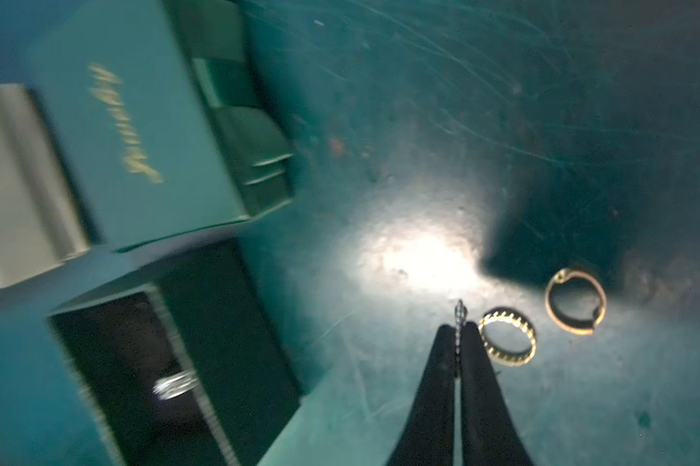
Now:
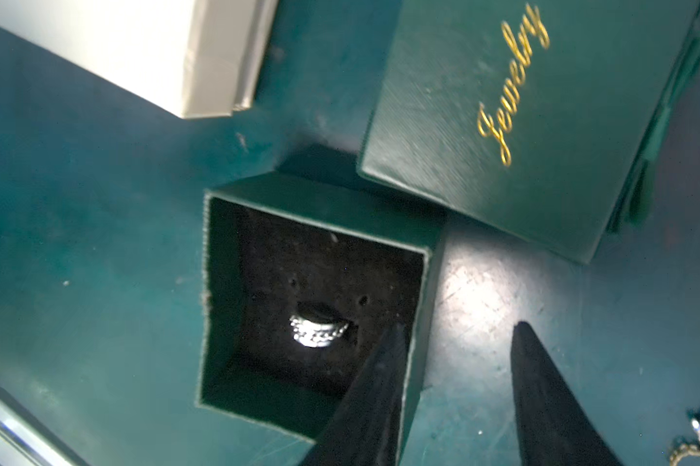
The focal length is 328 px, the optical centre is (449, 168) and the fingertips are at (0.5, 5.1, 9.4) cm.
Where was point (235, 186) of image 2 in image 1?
[69, 301]
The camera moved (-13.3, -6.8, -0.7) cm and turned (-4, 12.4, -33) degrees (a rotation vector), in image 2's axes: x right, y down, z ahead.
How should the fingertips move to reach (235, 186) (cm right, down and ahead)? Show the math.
Match in image 1: (69, 301)
Lens distortion: small
Corrected for the turn = (69, 301) rotated by (4, -12.4, 33) degrees = (-167, -16)
Shift in x = -167 - 235 = -402 px
Pixels from centre = -167 - 449 = -616 px
Depth = (focal length * move right - pixels from centre * move ahead) / shift = (328 * (-13.3) - (-616) * (-0.7)) / (-402) = (-4362.4 - 431.2) / (-402) = -4793.6 / (-402) = 11.9 cm
Right of the camera = (x - centre x) * depth / focal length = (235 - 449) * 11.9 / 328 = -7.8 cm
Down from the camera = (y - centre y) * depth / focal length = (186 - 168) * 11.9 / 328 = 0.7 cm
Offset = (right, down, depth) - fingertips = (-7.8, 0.7, 11.9) - (0.5, 5.1, 9.4) = (-8.3, -4.4, 2.5) cm
If I closed now, would that point be between the fingertips? no
